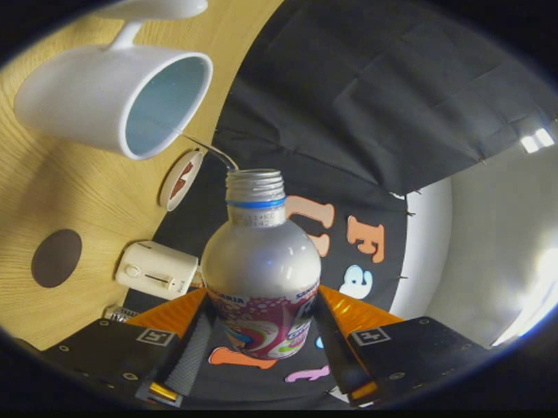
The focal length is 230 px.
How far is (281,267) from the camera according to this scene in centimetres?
9.7

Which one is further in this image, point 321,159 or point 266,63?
point 321,159

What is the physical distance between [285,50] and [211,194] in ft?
2.203

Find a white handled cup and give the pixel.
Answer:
(100, 99)

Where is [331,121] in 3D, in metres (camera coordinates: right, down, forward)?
(0.213, -0.392, 0.818)

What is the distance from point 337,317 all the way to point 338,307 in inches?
0.40

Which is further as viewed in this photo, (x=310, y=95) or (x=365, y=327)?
(x=310, y=95)

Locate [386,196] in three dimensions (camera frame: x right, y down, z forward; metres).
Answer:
(0.607, -0.079, 1.178)

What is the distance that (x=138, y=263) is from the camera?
404 millimetres

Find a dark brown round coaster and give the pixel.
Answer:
(57, 259)

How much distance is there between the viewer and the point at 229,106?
0.814m

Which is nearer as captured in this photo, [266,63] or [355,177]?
[266,63]

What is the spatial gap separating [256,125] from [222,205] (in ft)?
1.357

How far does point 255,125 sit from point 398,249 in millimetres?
1050

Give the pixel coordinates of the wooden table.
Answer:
[11,177]

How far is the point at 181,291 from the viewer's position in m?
0.429

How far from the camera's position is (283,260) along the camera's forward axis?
0.322 feet

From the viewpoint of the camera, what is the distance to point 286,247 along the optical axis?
0.101 metres

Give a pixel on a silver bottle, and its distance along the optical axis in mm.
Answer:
(260,267), 95 mm

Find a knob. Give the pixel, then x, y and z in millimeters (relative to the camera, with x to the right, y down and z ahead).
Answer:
[131, 270], at (-310, 152, 389)

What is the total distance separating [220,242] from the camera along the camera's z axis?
10.5cm

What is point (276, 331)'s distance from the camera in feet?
0.355
